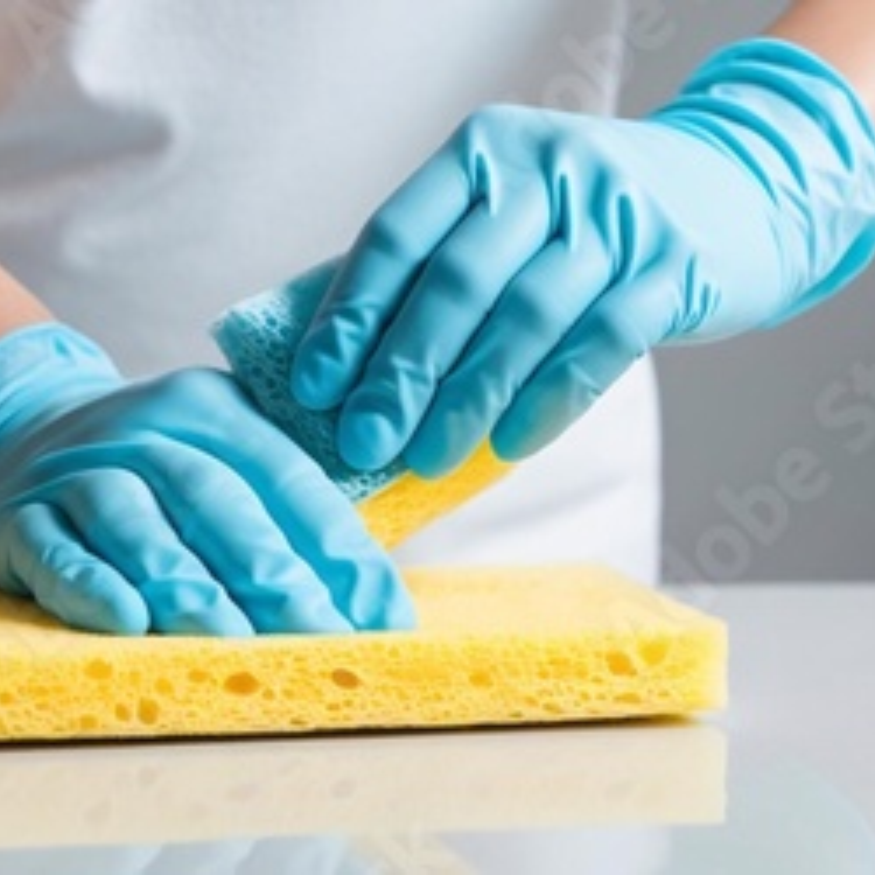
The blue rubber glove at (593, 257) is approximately 0.3 ft in width.
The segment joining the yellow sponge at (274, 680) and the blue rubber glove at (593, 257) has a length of 0.7 ft.
